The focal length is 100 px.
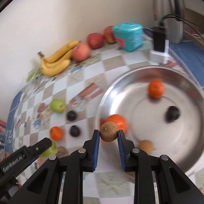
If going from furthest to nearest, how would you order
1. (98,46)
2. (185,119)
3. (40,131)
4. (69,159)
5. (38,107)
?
(98,46), (38,107), (40,131), (185,119), (69,159)

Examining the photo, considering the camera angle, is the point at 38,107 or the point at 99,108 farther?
the point at 38,107

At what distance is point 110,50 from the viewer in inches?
12.53

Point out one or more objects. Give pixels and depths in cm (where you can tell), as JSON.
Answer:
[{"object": "small round brown fruit", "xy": [109, 131], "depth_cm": 11.2}, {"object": "charger", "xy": [159, 45], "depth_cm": 18.4}, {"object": "dark fruit", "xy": [172, 113], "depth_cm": 13.5}, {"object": "steel bowl", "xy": [201, 141]}]

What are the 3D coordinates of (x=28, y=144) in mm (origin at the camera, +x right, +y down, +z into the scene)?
(-287, 155, 261)

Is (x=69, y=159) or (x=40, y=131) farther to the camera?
(x=40, y=131)

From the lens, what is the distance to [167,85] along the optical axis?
179 mm

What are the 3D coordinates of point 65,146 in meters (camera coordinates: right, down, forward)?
(-0.091, 0.106, 0.206)

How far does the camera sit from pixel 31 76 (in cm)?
44.8

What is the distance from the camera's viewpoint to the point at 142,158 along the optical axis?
2.42 inches

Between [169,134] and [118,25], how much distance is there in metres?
0.333

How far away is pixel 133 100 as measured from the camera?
0.647ft

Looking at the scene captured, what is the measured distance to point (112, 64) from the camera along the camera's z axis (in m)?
0.272

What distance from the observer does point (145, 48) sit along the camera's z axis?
0.269 meters

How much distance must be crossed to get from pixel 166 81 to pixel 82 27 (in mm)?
413

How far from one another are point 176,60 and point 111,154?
30.5cm

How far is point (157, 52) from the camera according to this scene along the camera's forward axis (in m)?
0.204

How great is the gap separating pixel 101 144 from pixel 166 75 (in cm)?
19.7
